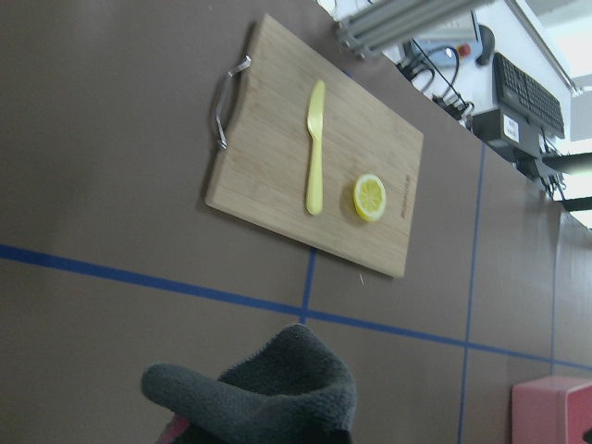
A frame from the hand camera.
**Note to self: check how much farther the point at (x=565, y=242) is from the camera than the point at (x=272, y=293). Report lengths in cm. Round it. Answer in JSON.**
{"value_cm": 62}

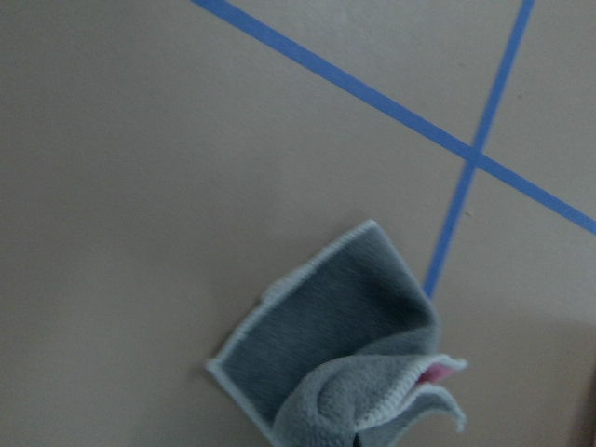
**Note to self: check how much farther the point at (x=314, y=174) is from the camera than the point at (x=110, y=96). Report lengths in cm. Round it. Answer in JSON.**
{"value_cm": 4}

